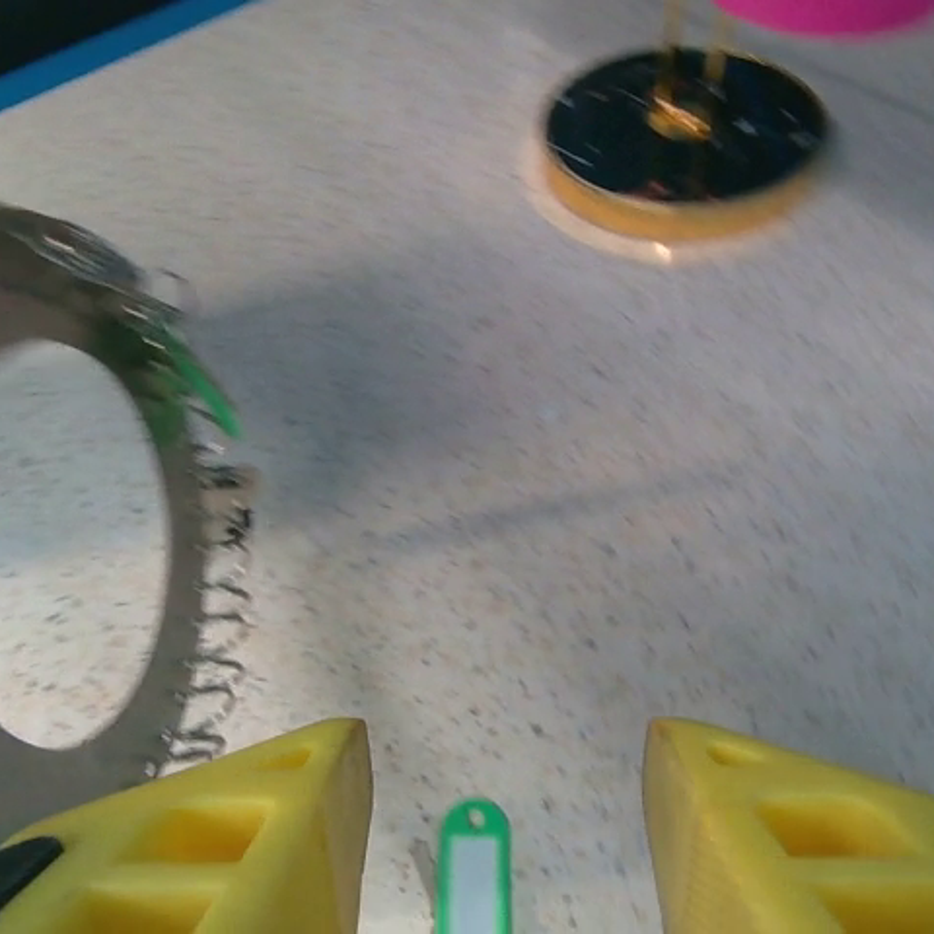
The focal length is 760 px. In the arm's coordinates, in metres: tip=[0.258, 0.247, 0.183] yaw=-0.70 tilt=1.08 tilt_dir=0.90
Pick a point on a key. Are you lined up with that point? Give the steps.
Key: at (473, 880)
Spot straight below the gripper: (541, 912)
Gap right in the image ≈ -0.021 m
Gap up in the image ≈ 0.009 m
Image right, in the arm's axes = (cos(yaw), sin(yaw)) = (cos(-0.70), sin(-0.70)) = (0.765, -0.644)
Image up, in the arm's axes = (-sin(yaw), cos(yaw)) = (0.644, 0.765)
Move = gap right · image right + gap up · image up = -0.021 · (0.765, -0.644) + 0.009 · (0.644, 0.765) = (-0.010, 0.020) m
New position = tip + move = (0.258, 0.247) + (-0.010, 0.020) = (0.248, 0.267) m
Distance to move = √((-0.010)² + 0.020²) = 0.022 m
Lined up (within 0.02 m)? 0.022 ≥ 0.02, so no
